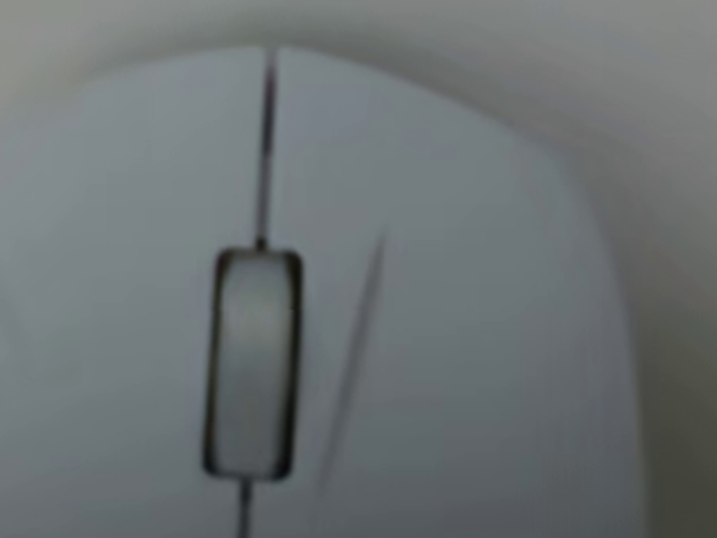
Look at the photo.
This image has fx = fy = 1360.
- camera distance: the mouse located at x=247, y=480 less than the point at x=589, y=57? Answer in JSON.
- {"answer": true}
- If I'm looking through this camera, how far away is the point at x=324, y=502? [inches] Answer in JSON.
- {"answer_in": 3.7}
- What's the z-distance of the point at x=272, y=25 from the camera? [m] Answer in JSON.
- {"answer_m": 0.114}
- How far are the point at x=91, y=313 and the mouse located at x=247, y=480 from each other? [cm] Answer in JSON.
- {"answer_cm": 1.6}
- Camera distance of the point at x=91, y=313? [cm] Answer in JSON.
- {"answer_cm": 9.5}
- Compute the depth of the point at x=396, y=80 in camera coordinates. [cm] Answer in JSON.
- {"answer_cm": 10.1}
